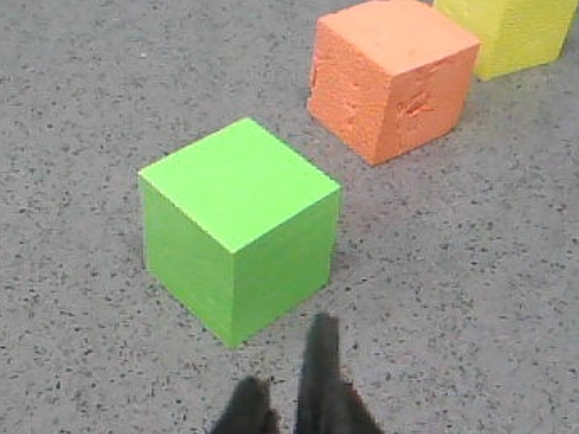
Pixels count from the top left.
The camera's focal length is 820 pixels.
The distance from the camera to the surface at (175, 14) is 537 millimetres.
From the viewpoint of this photo, the surface at (483, 204) is 429 millimetres away.
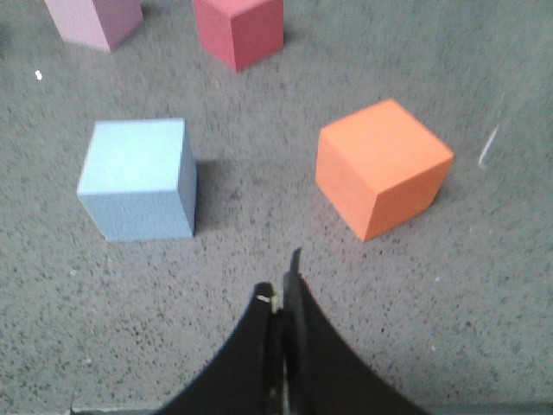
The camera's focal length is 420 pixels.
The distance from the camera to the surface at (226, 107) is 378 millimetres.
From the viewpoint of this photo, the surface at (416, 266) is 285 millimetres away.
